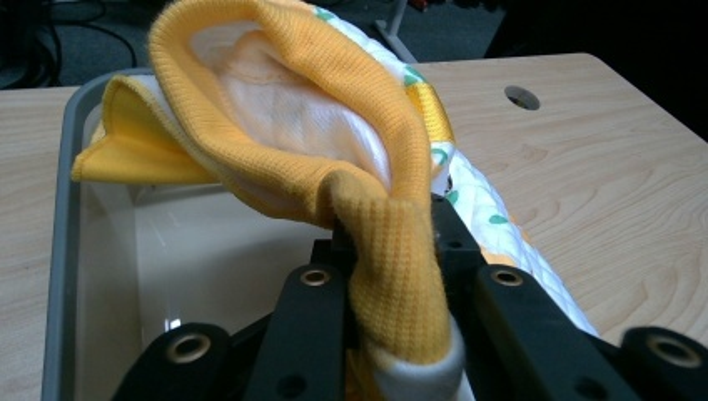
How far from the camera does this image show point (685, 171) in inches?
17.59

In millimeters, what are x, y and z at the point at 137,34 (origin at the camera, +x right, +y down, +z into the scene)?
(-840, -647, 1395)

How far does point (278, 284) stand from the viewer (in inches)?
9.55

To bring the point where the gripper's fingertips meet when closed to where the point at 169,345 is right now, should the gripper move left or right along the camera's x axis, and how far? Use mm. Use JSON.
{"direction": "left", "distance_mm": 39}

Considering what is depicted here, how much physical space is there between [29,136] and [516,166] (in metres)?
0.426

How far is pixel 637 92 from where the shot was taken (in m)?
0.551

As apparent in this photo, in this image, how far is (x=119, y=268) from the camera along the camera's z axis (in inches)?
7.69

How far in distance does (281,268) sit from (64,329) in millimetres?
133

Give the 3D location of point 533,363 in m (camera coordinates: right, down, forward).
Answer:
(0.025, 0.023, 0.050)

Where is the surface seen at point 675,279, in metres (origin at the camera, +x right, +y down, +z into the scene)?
(0.294, 0.072, 0.329)

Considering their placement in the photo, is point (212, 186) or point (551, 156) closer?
point (212, 186)

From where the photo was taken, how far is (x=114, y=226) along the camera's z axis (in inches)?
8.00

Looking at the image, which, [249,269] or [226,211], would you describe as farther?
[226,211]

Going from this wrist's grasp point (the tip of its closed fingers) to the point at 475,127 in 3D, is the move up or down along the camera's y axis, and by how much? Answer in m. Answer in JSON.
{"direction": "up", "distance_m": 0.088}

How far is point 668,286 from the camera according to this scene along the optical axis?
32.3 cm

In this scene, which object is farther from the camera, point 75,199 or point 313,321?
point 75,199

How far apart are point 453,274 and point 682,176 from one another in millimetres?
523

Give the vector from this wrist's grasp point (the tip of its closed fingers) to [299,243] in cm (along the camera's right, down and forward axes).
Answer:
(-4.9, 2.3, 15.1)

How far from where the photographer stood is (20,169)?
0.823 ft

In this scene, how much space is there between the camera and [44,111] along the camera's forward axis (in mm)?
284

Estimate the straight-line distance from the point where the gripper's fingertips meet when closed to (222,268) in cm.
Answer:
16.4

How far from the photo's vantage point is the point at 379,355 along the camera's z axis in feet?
0.215

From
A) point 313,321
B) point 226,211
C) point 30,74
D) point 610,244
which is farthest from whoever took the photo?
point 30,74

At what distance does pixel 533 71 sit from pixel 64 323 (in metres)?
0.576

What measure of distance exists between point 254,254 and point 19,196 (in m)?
0.160

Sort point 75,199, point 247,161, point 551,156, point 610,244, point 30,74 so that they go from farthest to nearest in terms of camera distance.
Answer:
point 30,74 > point 551,156 > point 610,244 > point 75,199 > point 247,161

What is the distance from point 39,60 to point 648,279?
1.690 meters
